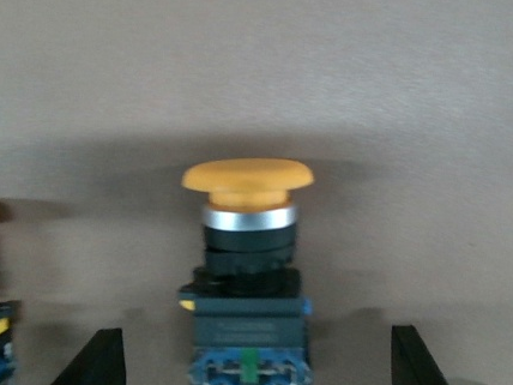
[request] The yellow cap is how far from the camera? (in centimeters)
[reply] approximately 13.8 cm
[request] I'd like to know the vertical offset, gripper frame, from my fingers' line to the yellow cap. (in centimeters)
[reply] 5.7 cm up
